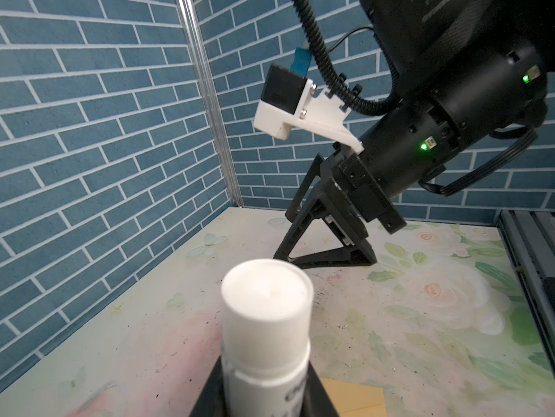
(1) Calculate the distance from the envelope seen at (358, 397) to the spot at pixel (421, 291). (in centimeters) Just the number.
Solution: 21
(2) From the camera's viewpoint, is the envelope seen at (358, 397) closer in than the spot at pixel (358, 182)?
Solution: nope
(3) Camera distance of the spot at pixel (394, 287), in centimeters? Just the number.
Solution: 42
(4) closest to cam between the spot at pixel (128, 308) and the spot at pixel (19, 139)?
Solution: spot at pixel (19, 139)
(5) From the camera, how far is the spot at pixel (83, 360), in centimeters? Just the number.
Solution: 37
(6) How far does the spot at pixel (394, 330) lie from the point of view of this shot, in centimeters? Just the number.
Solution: 35
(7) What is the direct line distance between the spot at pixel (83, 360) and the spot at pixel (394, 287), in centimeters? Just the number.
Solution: 57
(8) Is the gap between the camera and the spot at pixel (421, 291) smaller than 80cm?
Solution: yep
